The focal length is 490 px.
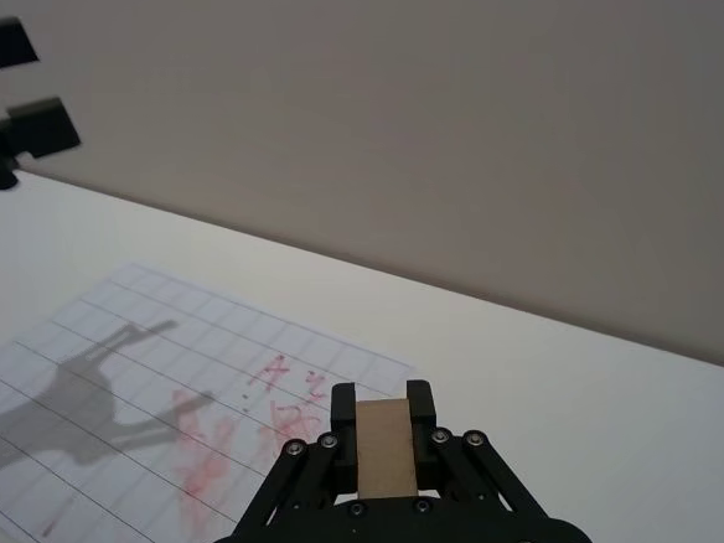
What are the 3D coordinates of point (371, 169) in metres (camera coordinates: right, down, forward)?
(0.007, -0.081, 0.384)

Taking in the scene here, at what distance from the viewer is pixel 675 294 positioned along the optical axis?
1.081ft

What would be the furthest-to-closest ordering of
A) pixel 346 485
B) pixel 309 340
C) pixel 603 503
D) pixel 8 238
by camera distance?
pixel 8 238 > pixel 309 340 > pixel 603 503 > pixel 346 485

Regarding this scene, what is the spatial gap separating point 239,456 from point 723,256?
1.066ft

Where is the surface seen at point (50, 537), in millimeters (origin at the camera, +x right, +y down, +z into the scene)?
(-169, 144, 265)

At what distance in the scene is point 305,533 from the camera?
0.338ft

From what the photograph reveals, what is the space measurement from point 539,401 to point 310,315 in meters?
0.18

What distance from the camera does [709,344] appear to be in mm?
338

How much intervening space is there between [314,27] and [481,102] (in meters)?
0.13

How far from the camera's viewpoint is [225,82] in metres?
0.40

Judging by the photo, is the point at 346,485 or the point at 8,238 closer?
the point at 346,485

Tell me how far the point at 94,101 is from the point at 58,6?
85 millimetres

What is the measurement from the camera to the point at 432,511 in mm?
108

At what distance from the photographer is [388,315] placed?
0.38 metres

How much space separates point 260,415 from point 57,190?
407 millimetres

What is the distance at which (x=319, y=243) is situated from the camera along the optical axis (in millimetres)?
451

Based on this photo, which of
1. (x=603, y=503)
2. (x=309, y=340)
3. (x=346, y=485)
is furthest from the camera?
(x=309, y=340)

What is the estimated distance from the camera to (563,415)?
30.6cm

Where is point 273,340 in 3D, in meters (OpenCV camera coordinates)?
(-0.065, 0.051, 0.361)

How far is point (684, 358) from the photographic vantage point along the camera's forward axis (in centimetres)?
34.0

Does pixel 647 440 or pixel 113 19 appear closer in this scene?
pixel 647 440

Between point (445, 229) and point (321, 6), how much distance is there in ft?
0.60

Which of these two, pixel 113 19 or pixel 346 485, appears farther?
pixel 113 19
